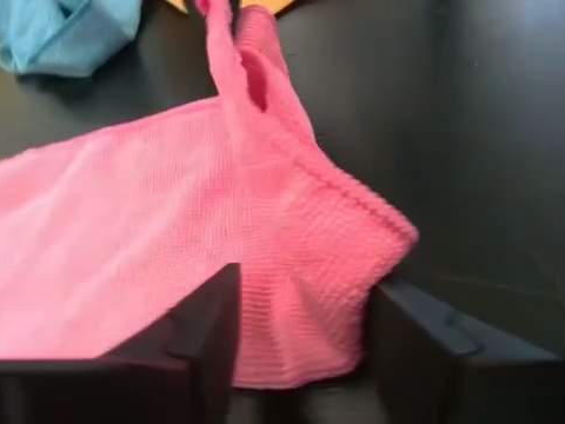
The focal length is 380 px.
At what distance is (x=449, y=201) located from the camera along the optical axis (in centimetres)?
13.2

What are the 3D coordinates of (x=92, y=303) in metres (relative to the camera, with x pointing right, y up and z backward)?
(-0.071, -0.034, -0.137)

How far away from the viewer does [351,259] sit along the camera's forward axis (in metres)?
0.095

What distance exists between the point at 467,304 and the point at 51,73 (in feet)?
1.148

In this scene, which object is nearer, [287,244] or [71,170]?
[287,244]

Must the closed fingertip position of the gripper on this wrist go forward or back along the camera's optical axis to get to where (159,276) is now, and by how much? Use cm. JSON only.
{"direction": "forward", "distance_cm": 2.8}

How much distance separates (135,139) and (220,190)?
2.91 inches

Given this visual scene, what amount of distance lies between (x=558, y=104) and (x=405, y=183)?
2.65 inches

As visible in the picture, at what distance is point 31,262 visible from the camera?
16.1cm

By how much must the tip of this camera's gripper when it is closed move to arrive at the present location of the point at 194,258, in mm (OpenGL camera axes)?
(-37, 3, -29)

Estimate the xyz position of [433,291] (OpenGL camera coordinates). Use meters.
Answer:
(0.044, -0.023, -0.113)

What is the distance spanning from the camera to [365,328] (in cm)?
9.7

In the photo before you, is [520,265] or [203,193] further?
[203,193]

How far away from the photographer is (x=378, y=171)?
0.490 feet

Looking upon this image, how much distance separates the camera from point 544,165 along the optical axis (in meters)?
0.132

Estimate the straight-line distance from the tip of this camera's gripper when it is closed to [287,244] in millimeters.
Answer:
15

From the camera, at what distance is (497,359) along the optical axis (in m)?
0.057

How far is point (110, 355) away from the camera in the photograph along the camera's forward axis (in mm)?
57

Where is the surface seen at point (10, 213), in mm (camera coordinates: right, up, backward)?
(-143, -1, -191)

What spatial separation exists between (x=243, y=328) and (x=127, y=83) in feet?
0.717

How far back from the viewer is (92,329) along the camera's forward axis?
0.131 meters

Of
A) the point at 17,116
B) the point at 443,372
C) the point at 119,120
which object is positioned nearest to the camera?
the point at 443,372

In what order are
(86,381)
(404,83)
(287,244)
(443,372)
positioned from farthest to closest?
1. (404,83)
2. (287,244)
3. (443,372)
4. (86,381)

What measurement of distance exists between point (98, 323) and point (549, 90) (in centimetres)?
19.4

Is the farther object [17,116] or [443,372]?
[17,116]

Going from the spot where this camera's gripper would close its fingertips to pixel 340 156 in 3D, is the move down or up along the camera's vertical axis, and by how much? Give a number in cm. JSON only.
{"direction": "up", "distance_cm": 4.3}

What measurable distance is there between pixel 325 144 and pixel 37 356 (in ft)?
0.453
